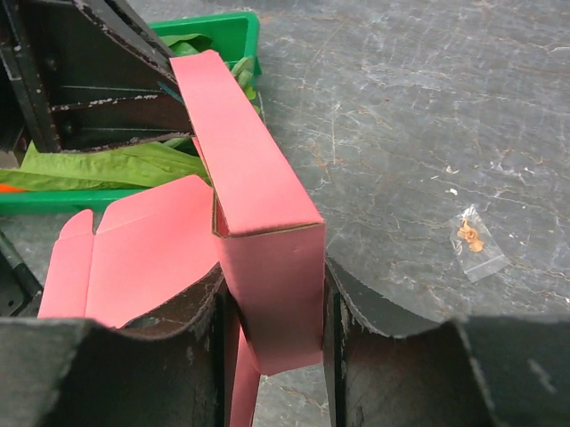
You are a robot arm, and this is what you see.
please estimate depth for the spot at (175,149)
(in inches)
Answer:
Roughly 14.8in
please estimate depth for the spot at (37,147)
(in inches)
Answer:
Roughly 5.8in
please estimate depth for the spot at (83,197)
(in inches)
Answer:
Roughly 13.2in
please estimate depth for the spot at (424,414)
(in inches)
Answer:
Roughly 1.8in
please estimate depth for the spot at (431,44)
(in inches)
Answer:
Roughly 16.6in
please estimate depth for the spot at (303,253)
(in inches)
Answer:
Roughly 3.7in
What depth does the camera see the spot at (470,309) at? (in inches)
Answer:
Roughly 11.7in
How far is the spot at (303,253) to the spot at (470,309)? (in inches)
Answer:
Roughly 10.5in
